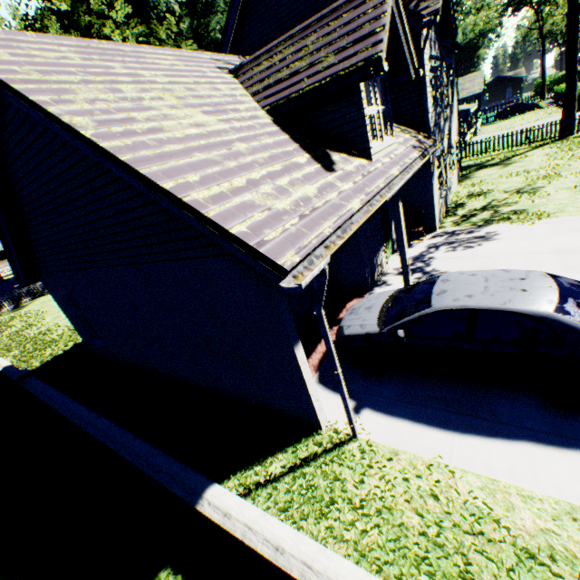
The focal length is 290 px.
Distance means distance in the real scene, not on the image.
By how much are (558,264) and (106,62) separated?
11.4 m

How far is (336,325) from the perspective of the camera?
26.5ft

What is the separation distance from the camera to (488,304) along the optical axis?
4535mm

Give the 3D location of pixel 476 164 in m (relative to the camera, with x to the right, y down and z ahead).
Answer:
(13.62, -9.18, 21.20)

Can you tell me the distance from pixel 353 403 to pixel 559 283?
3.94 meters

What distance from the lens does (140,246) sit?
529cm

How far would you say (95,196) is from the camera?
521 centimetres

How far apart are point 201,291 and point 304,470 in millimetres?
3415

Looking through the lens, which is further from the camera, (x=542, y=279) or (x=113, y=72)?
(x=113, y=72)

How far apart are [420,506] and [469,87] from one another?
44475mm

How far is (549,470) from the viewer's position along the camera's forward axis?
3746 millimetres

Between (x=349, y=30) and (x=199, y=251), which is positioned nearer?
(x=199, y=251)

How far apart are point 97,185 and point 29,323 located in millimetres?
18871

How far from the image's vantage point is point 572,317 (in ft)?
13.2

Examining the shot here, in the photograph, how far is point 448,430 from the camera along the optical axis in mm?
4582

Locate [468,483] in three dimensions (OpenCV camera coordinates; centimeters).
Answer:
(240, 260, 389)

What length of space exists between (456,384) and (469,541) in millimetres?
2434

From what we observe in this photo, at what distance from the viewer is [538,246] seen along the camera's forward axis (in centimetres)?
863

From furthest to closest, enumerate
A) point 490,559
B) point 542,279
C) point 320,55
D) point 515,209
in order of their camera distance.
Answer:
1. point 515,209
2. point 320,55
3. point 542,279
4. point 490,559

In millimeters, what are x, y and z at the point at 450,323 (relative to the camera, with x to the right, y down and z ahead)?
(2672, 549, 4816)

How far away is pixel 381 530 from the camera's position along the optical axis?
3.67 metres

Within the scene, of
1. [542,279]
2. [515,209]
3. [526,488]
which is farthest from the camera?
[515,209]

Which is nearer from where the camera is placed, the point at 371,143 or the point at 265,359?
the point at 265,359
